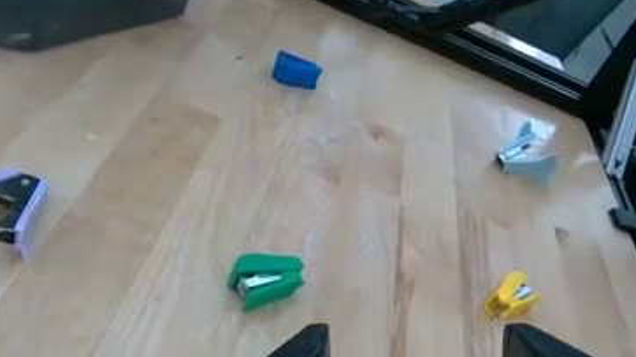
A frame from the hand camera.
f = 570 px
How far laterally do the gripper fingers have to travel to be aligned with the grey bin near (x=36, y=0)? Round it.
left 9 in
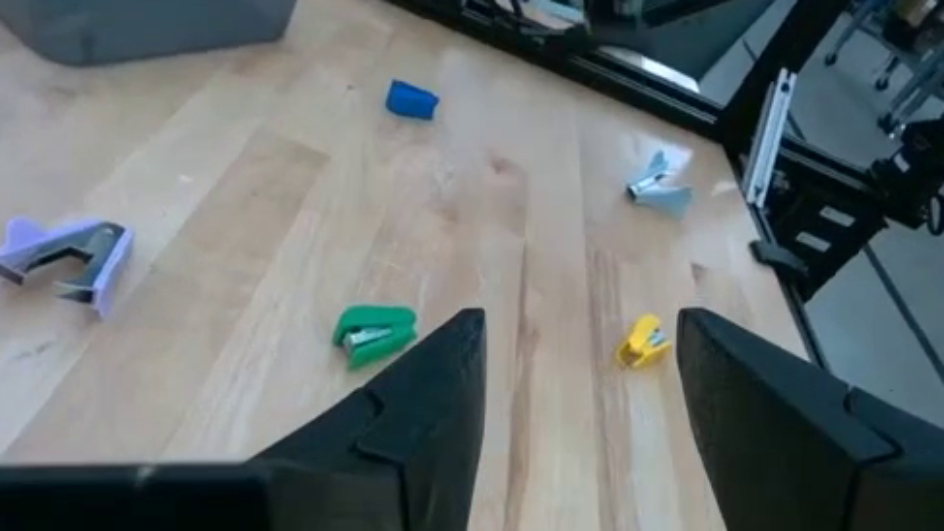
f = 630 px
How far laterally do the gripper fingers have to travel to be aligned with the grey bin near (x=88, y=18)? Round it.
left 10 in
